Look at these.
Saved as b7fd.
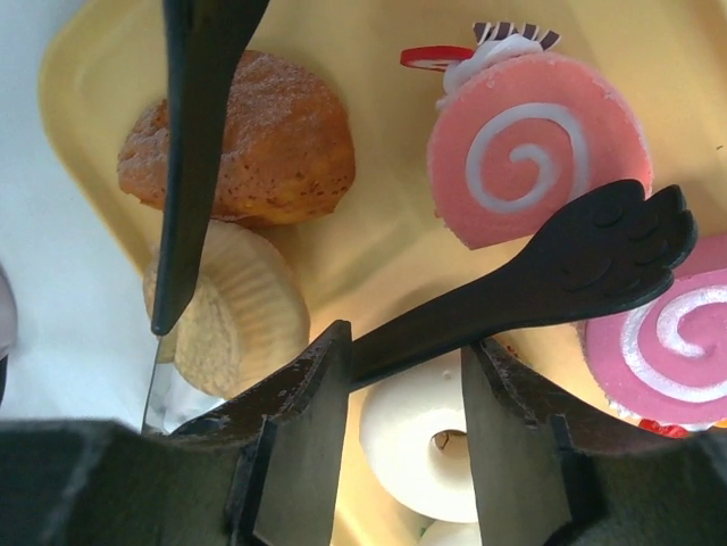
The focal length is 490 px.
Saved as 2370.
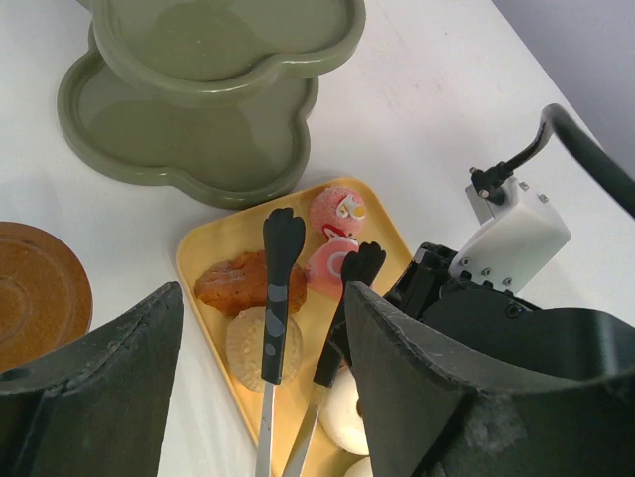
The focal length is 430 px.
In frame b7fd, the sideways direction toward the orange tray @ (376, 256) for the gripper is left.
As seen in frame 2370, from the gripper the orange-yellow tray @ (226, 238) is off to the left.
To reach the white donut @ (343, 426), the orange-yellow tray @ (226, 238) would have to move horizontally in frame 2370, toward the right.
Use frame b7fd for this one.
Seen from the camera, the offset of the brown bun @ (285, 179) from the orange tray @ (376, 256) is 3 cm to the left, 3 cm up and 3 cm back.
